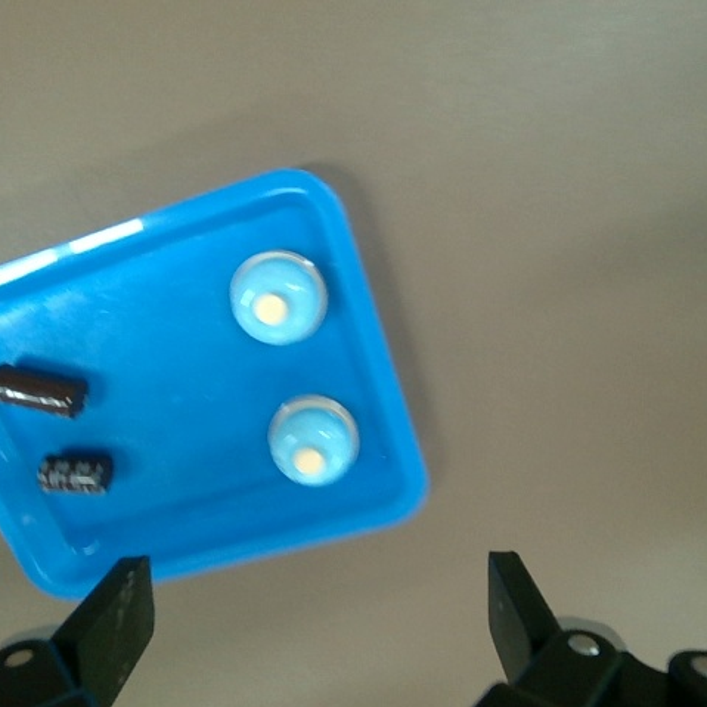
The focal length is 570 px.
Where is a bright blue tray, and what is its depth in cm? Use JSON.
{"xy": [120, 309], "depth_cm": 41.2}
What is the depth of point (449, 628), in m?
0.489
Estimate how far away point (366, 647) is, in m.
0.499
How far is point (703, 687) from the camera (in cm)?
9.1
